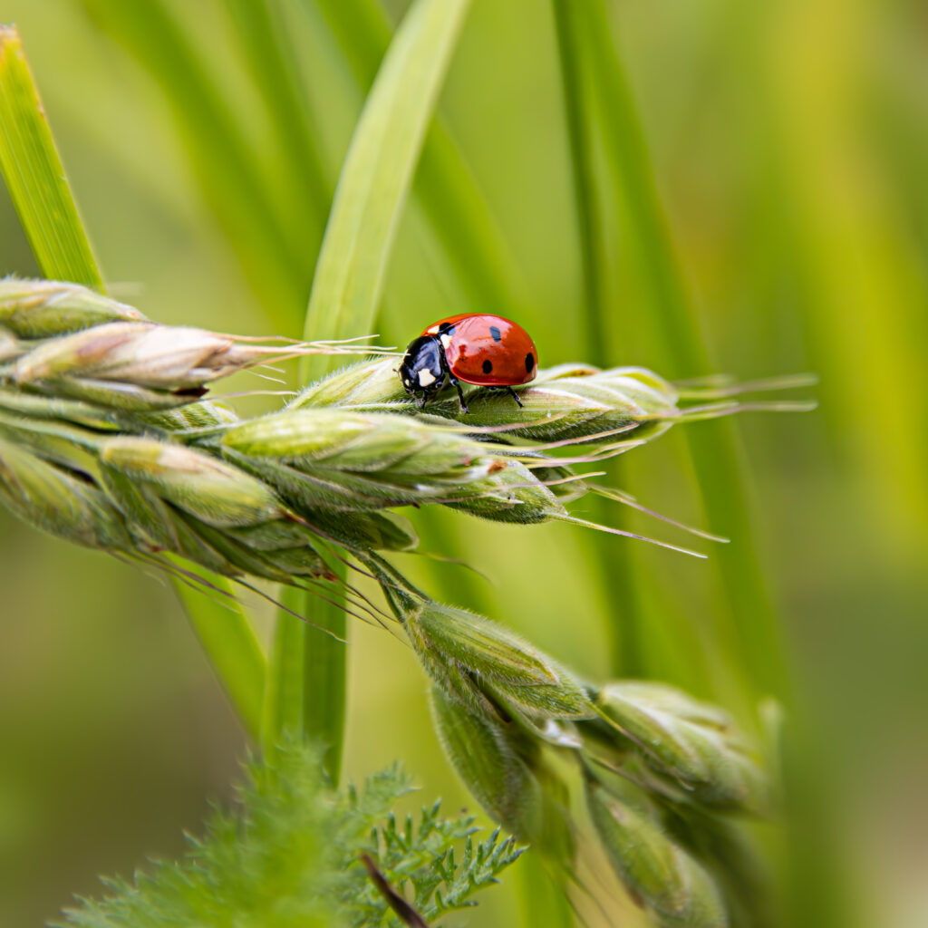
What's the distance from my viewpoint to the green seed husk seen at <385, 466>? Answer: 5 centimetres
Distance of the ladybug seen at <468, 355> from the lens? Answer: 6 centimetres
